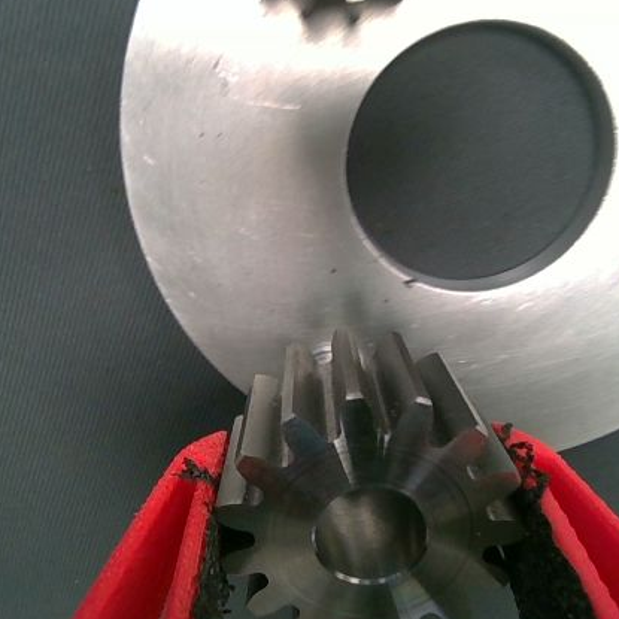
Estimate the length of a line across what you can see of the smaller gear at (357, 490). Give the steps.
True span ≈ 4.1 cm
Endpoints: (218, 495), (517, 486)
Span in pixels = √((517 − 218)² + (495 − 486)²) = 299 px
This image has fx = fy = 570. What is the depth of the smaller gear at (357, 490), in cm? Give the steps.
Distance = focal length × true span ÷ span in pixels = 570 × 4.1 ÷ 299 = 7.8 cm
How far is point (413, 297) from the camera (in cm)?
11.8
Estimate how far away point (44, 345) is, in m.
0.133
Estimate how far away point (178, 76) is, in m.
0.104
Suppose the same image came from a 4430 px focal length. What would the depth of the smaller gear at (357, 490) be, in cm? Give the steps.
Distance = focal length × true span ÷ span in pixels = 4430 × 4.1 ÷ 299 = 60.7 cm
